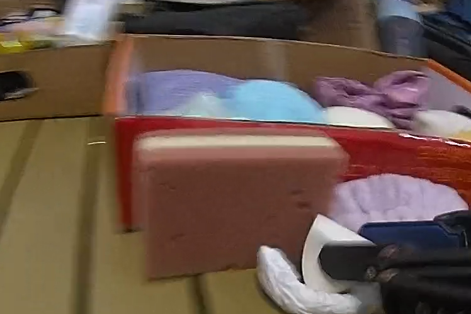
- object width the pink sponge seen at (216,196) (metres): 0.096
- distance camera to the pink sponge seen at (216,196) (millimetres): 216
